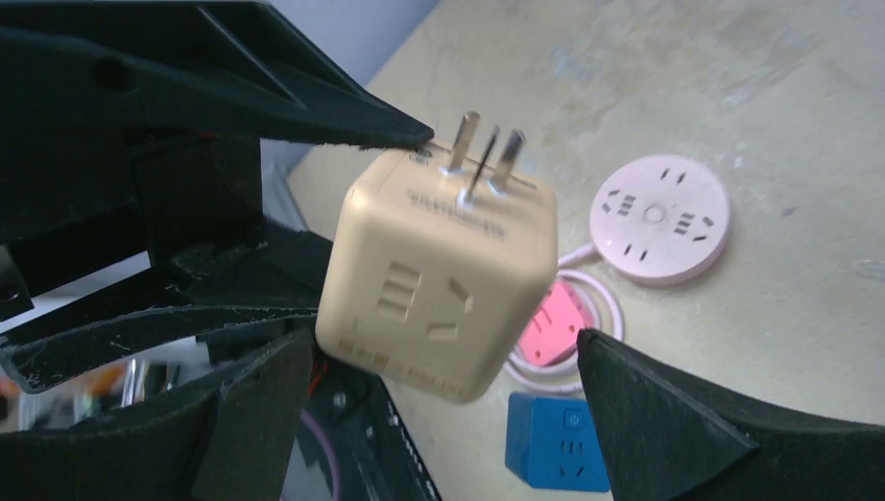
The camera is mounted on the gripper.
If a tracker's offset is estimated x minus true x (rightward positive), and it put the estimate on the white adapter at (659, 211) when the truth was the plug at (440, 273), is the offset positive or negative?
Positive.
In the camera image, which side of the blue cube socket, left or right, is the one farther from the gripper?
Right.
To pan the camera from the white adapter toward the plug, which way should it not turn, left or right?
Right.
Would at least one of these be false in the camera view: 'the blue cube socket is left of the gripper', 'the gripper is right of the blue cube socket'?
Yes.
